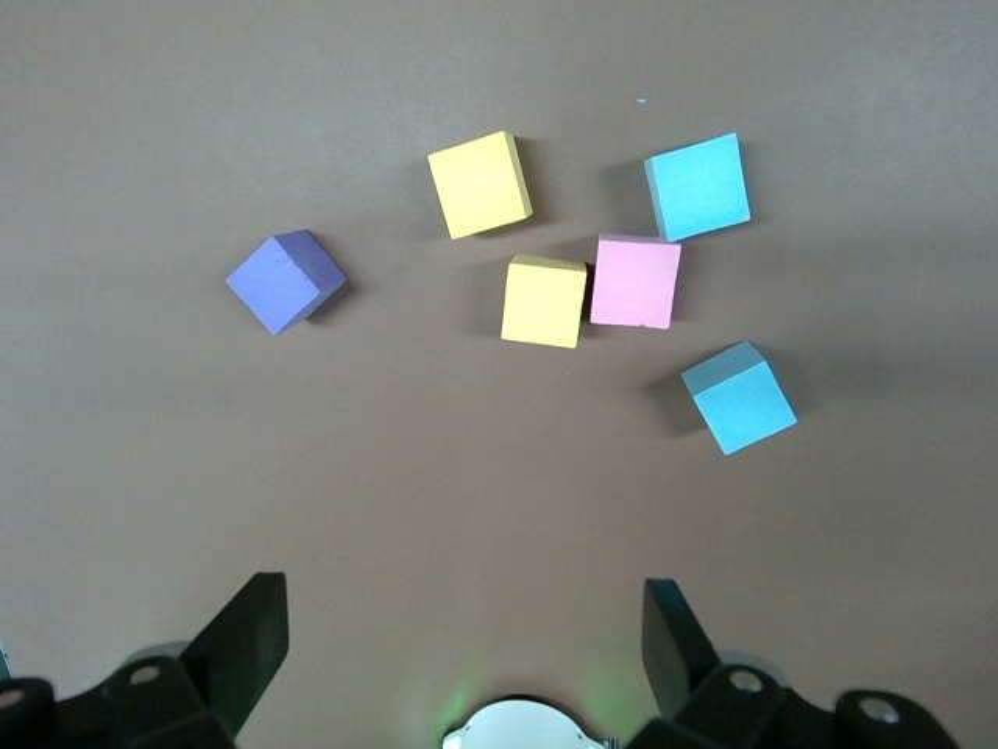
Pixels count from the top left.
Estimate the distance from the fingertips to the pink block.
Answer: ~34 cm.
